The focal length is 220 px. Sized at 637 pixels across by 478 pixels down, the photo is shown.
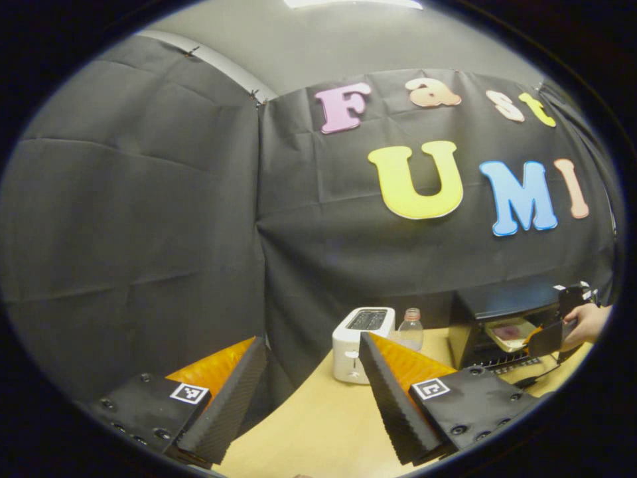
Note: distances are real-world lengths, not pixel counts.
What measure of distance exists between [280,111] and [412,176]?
855 mm

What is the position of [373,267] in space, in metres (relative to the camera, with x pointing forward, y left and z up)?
(0.752, -0.201, -0.119)

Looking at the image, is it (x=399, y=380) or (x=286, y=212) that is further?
(x=286, y=212)

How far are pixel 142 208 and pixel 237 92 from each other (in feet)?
3.07

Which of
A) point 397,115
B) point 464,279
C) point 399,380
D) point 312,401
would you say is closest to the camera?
point 399,380

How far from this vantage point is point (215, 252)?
677mm

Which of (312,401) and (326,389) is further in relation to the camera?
(326,389)

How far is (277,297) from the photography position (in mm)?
883

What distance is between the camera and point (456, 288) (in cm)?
63.7

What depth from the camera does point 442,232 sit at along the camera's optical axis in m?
0.67

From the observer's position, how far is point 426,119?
2.289 ft

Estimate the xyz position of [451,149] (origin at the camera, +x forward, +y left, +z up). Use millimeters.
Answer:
(650, -531, 400)

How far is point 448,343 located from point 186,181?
3.522ft

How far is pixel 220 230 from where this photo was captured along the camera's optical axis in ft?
2.33

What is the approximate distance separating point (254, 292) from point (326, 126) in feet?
3.01

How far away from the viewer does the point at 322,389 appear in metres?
0.42

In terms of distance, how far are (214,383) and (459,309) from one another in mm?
611

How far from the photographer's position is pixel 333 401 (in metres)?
0.36

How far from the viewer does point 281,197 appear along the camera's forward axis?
897 mm

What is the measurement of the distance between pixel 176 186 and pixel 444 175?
0.94 m

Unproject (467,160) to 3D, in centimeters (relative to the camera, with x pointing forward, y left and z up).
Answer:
(63.0, -59.1, 35.1)

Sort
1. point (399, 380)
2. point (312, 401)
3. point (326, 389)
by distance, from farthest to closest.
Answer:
point (326, 389) > point (312, 401) > point (399, 380)

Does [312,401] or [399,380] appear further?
[312,401]
